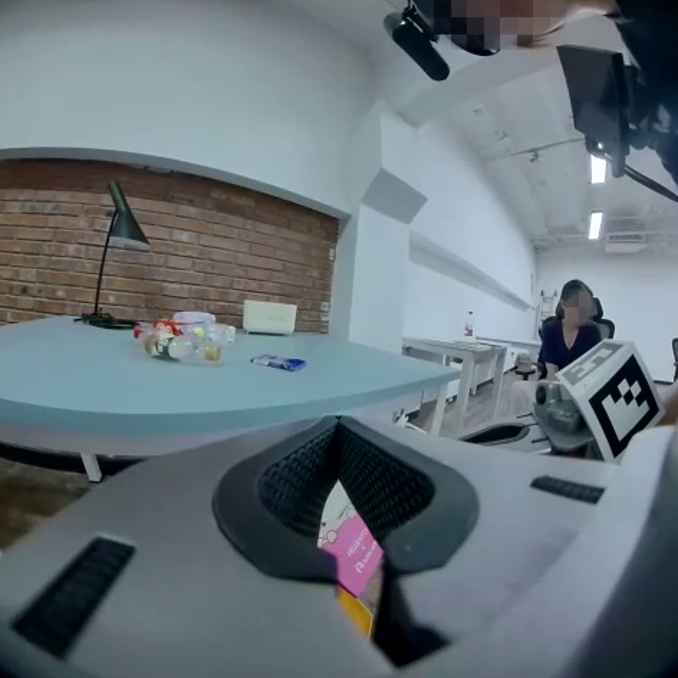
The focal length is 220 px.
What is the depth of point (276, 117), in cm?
82.6
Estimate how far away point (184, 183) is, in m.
0.756
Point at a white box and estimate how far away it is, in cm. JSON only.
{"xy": [269, 318], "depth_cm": 80.3}
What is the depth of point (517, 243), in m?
3.061
